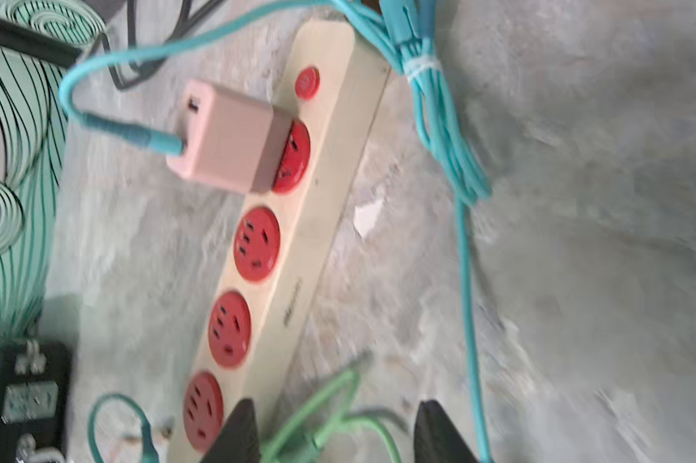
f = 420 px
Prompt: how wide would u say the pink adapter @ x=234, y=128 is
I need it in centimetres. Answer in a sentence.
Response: The physical width of the pink adapter @ x=234, y=128 comes out to 4.8 cm.

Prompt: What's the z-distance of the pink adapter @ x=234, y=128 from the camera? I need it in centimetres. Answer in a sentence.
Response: The range from the camera to the pink adapter @ x=234, y=128 is 18.2 cm.

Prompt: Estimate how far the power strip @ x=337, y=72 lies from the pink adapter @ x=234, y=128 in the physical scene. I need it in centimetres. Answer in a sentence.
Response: The direct distance between the pink adapter @ x=234, y=128 and the power strip @ x=337, y=72 works out to 5.3 cm.

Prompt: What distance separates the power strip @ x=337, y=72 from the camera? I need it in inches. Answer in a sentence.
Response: Seen from the camera, the power strip @ x=337, y=72 lies at a depth of 7.6 in.

